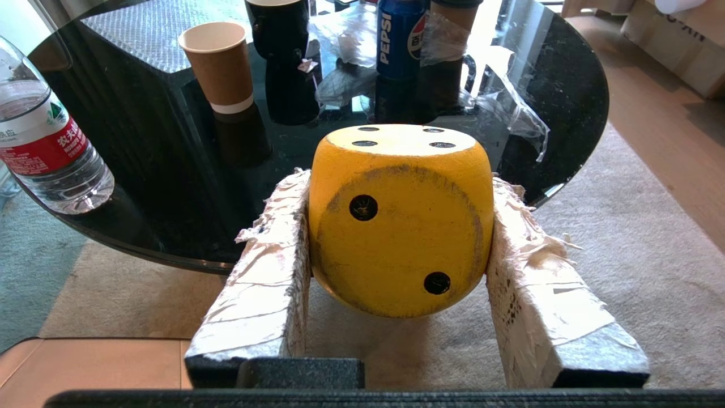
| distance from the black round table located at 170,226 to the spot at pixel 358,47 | 14.8 in |
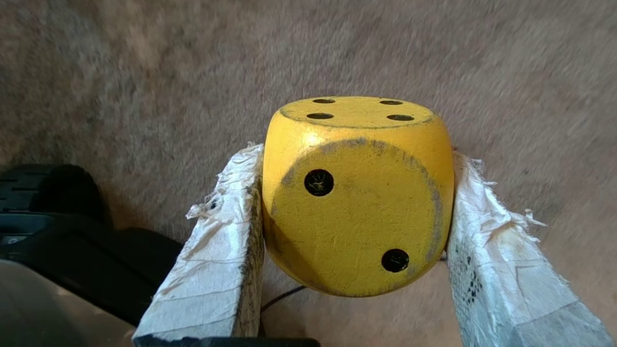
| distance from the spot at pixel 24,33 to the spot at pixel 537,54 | 24.1 in |
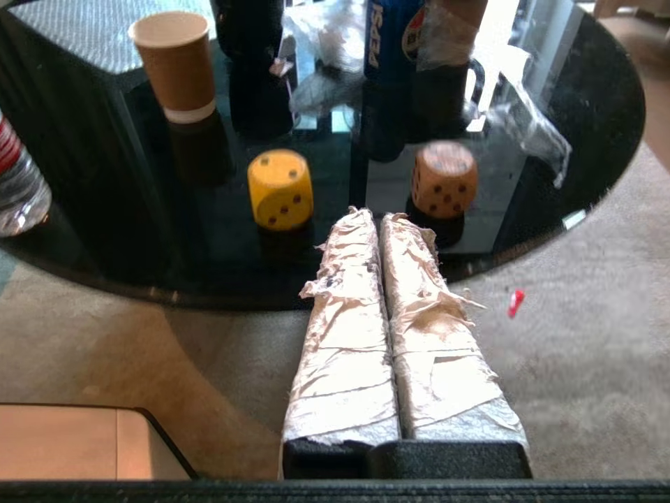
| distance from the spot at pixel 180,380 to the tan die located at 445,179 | 23.2 in |
